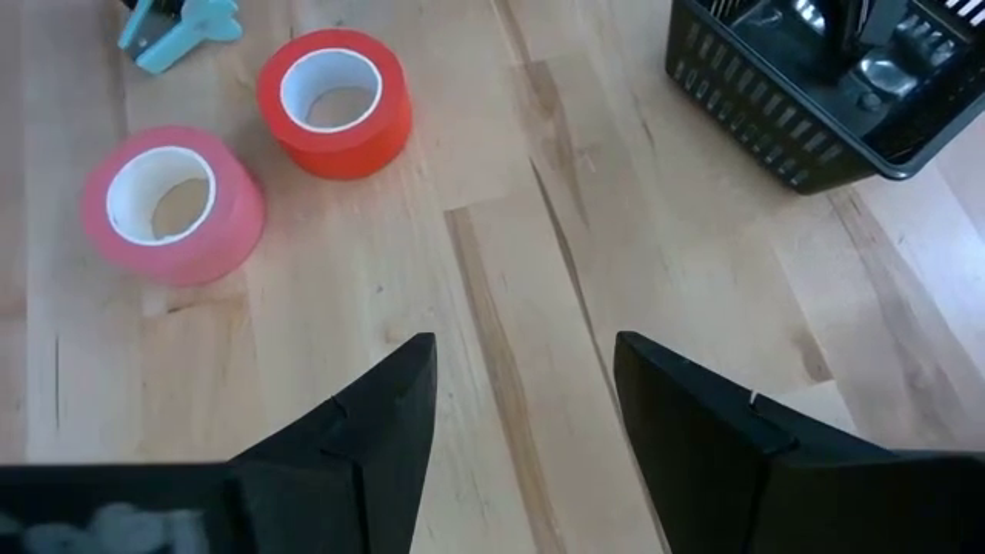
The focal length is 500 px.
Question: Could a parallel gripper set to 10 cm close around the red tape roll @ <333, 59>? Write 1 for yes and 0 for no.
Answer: 1

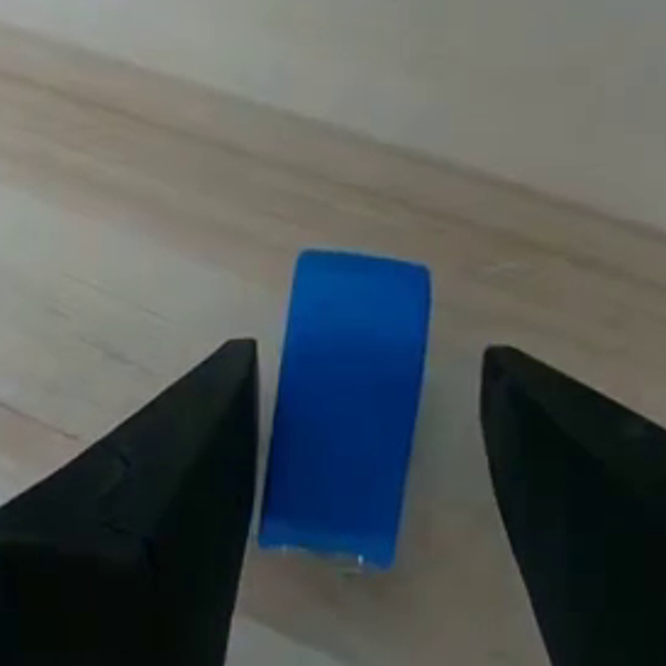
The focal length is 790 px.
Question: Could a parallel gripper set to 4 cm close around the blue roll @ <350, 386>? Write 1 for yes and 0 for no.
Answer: 1

